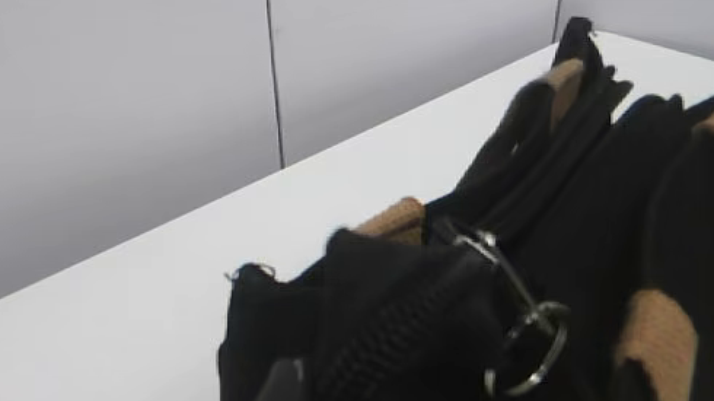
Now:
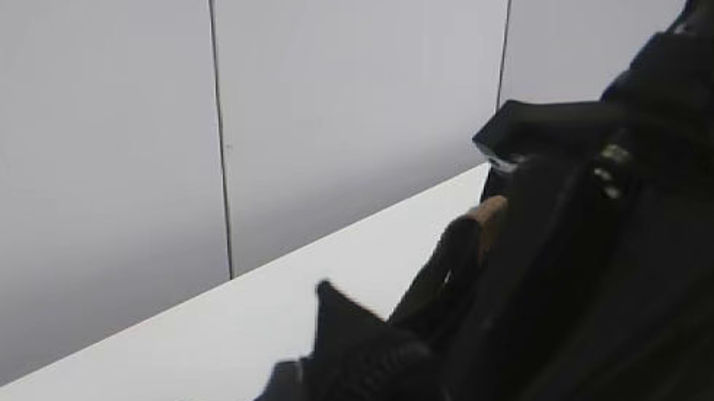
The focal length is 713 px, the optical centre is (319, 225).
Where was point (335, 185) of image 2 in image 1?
[385, 75]
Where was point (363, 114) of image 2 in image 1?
out of view
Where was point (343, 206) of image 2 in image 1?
[392, 97]
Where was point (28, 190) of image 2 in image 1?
[79, 75]
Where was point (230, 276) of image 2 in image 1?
[281, 164]
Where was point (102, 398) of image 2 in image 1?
[160, 278]
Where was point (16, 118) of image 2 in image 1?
[64, 0]
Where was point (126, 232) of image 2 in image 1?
[176, 120]
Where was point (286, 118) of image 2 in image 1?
[335, 3]
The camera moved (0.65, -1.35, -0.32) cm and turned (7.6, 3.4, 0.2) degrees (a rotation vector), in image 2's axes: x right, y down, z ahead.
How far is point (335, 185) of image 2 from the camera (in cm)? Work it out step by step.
Match in image 1: (385, 75)
Lens distortion: small
With the camera's turn undone = (385, 75) rotated by (-7.6, -3.4, -0.2) degrees = (341, 172)
Disparity in y = 172 - 185 = -13 px
Pixels from centre = 172 - 225 = -53 px
Depth = (focal length × move down - pixels from centre × move ahead) / disparity = (713 × (-1.35) - (-53) × (-0.32)) / (-13) = (-962.55 - 16.96) / (-13) = -979.51 / (-13) = 75.3 cm
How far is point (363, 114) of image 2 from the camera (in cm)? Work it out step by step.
Match in image 1: out of view, so can't triangulate
Depth ≈ 73.6 cm
